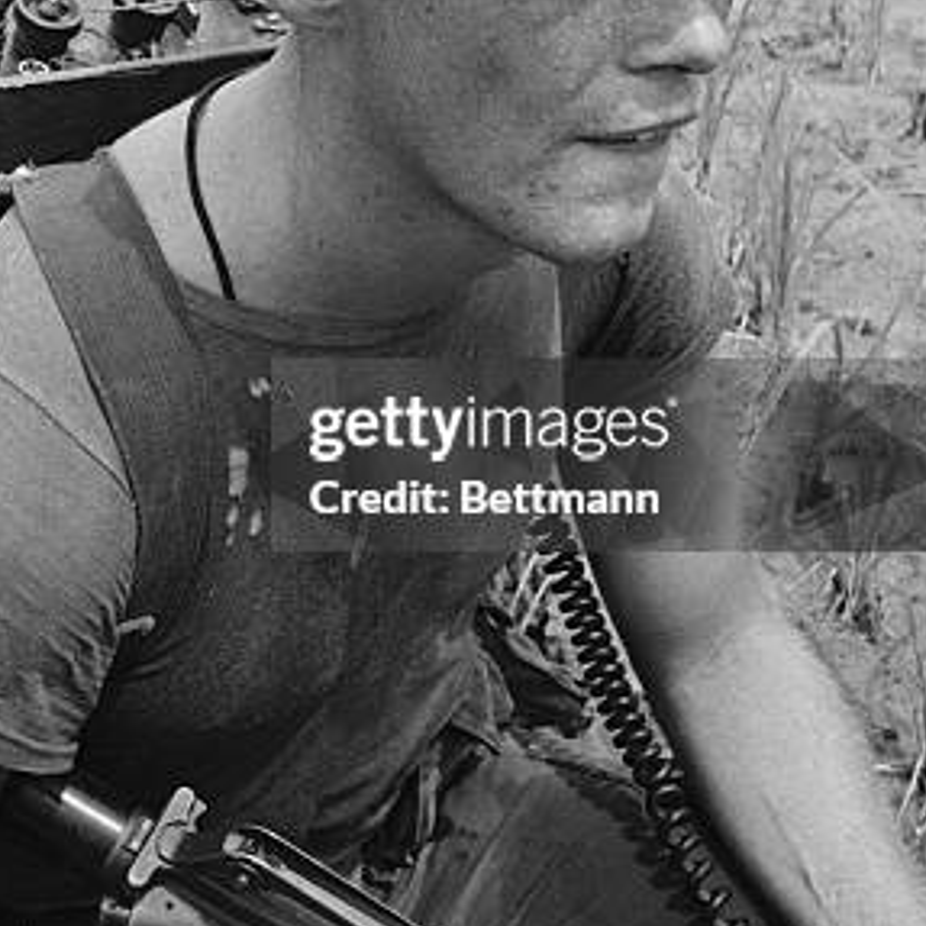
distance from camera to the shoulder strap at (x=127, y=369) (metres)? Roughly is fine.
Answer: about 1.4 m
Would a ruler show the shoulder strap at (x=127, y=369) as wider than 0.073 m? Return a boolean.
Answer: false
